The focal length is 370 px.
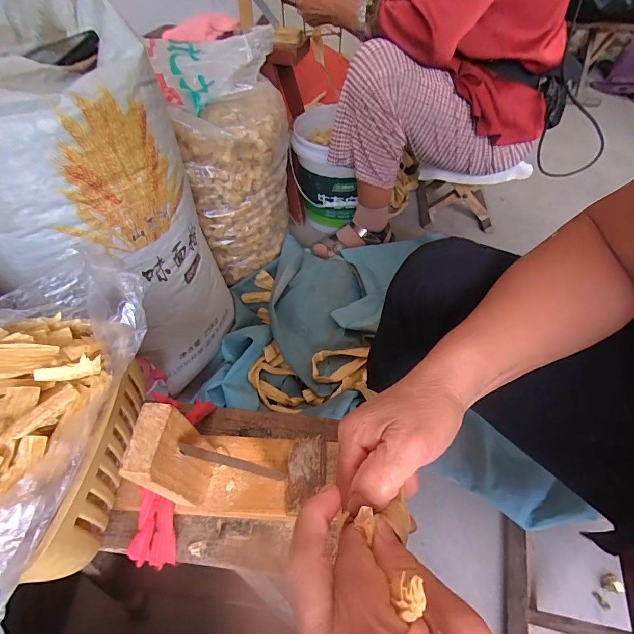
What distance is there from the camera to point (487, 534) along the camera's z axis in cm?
58.6

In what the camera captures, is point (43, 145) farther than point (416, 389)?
Yes

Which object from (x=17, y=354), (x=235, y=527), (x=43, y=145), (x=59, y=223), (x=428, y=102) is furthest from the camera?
(x=428, y=102)

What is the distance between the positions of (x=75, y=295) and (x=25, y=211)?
17.3 cm

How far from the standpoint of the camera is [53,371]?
0.252 meters

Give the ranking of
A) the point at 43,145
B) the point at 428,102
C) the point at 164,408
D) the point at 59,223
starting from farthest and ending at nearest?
the point at 428,102 > the point at 59,223 > the point at 43,145 > the point at 164,408

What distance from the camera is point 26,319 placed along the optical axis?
0.977 feet

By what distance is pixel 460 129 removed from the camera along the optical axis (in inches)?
30.24

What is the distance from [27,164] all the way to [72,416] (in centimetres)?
29.3

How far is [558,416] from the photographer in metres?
0.349

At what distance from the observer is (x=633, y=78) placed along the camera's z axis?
1.629 m

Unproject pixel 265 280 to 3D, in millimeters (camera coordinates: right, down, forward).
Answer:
(-127, -89, 901)

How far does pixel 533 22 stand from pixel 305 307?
0.684 m

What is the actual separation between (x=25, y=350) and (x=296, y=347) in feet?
1.697

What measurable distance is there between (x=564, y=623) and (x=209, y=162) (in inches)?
34.88

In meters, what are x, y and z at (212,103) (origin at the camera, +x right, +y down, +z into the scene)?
(-0.195, -0.398, 0.688)

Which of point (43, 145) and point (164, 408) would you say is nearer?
point (164, 408)

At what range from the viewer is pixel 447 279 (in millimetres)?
325

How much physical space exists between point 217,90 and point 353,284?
44.9cm

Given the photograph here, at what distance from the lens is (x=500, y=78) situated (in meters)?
0.748

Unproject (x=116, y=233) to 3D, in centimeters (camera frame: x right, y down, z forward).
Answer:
(-25.5, -10.7, 47.0)

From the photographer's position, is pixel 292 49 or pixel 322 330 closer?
pixel 322 330

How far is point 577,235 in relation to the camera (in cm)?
29.6
